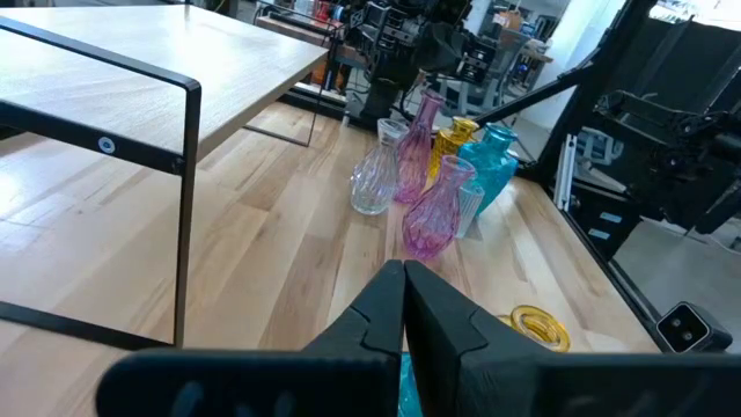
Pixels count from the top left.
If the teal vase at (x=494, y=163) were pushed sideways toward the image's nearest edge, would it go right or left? right
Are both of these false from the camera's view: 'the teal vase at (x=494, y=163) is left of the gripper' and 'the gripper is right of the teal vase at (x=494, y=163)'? yes
